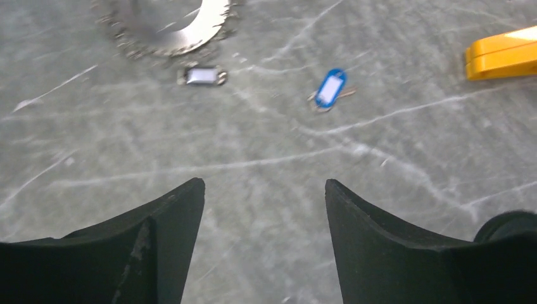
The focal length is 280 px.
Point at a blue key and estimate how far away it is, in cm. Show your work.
Location: (330, 88)
Edge pixels: (318, 108), (342, 69)
Apparent size = sqrt((342 - 318)^2 + (108 - 69)^2) = 46 px
Real size ≈ 5.1 cm
Distance = focal length * real size / apparent size = 280 * 5.1 / 46 = 31.0 cm
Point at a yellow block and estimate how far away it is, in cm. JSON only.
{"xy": [503, 54], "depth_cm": 26.5}
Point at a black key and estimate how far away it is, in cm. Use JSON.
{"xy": [202, 76], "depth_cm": 31.0}
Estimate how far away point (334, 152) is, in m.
0.308
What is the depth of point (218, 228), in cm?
30.8
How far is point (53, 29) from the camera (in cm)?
32.1
